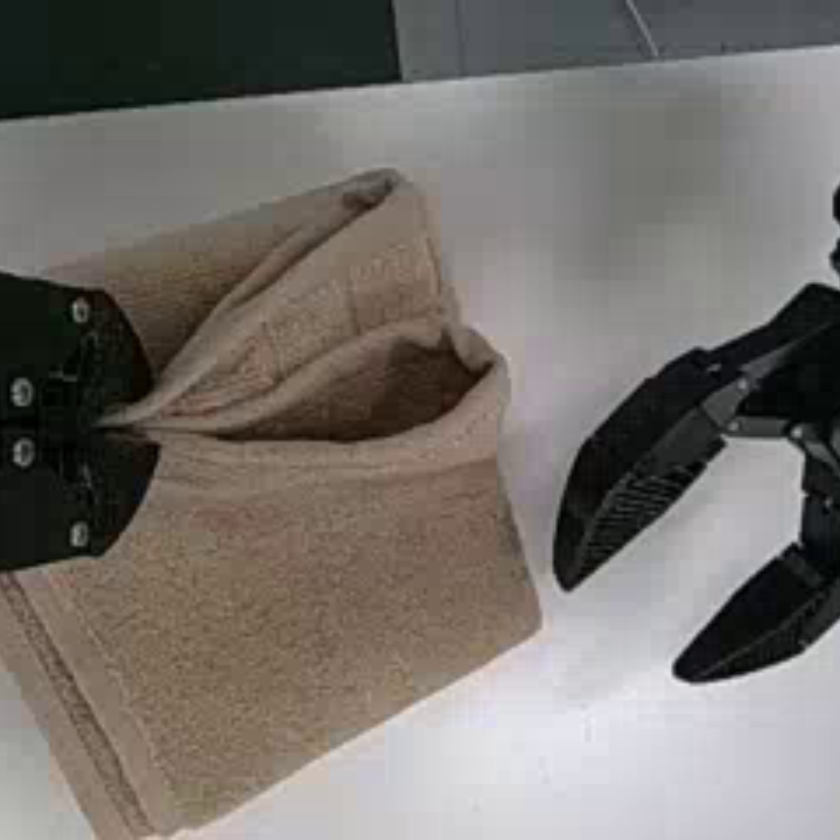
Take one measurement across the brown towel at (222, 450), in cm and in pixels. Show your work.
Real size ≈ 19.2 cm
Opposite edges: (122, 254), (365, 731)
Size in pixels = √((365 - 122)² + (731 - 254)²) = 535 px
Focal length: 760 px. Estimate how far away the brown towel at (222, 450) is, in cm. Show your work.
Depth = focal length × real size / size in pixels = 760 × 19.2 / 535 = 27.3 cm
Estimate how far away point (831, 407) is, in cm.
26.0
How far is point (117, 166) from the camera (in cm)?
25.4
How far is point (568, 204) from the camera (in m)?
0.33
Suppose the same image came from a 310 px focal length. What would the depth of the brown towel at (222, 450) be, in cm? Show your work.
Depth = focal length × real size / size in pixels = 310 × 19.2 / 535 = 11.1 cm
